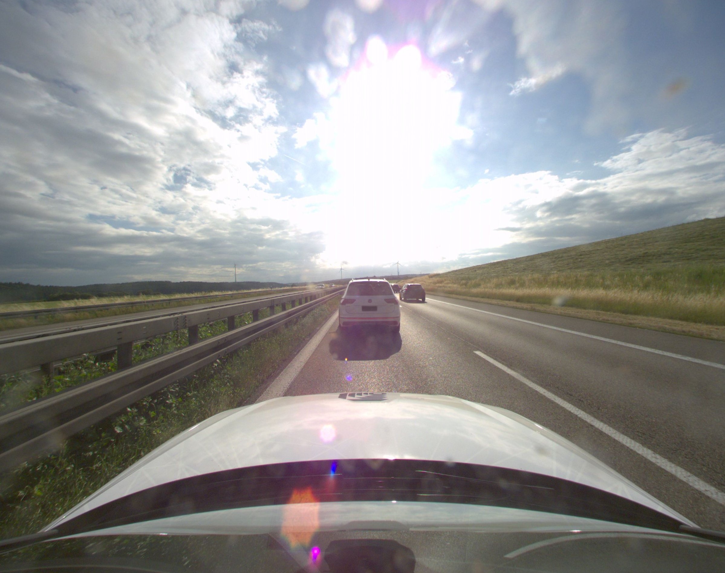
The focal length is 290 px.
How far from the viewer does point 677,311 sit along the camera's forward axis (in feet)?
39.4

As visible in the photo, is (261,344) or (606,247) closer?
(261,344)

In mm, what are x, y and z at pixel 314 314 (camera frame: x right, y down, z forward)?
(-1997, 1126, 12092)

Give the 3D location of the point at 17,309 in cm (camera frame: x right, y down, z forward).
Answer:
(-1755, 116, 1466)

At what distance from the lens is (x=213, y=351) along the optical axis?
14.1 ft

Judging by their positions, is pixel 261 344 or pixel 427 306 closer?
pixel 261 344

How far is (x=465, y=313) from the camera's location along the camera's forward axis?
14.5 m

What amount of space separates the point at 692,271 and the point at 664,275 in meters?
1.98

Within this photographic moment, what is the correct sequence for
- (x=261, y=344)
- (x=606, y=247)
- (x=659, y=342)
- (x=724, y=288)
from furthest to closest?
(x=606, y=247), (x=724, y=288), (x=659, y=342), (x=261, y=344)

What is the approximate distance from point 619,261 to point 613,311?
40245 millimetres

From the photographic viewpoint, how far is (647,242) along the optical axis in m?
59.5

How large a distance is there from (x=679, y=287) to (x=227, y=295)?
4146 centimetres

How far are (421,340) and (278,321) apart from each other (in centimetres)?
372

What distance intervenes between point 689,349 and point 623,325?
4.54 metres

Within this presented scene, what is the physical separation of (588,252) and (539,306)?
68495 mm

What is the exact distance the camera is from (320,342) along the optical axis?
7.51 metres

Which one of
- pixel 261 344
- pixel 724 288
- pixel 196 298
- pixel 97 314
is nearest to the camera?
pixel 261 344

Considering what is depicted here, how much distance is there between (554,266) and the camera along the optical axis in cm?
5813

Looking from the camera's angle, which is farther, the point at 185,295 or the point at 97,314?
the point at 185,295

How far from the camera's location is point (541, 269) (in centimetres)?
5849

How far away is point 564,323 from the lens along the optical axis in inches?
427

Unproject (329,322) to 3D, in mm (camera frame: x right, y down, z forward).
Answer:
(-1296, 1371, 11323)

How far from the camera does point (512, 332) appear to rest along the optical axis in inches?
343
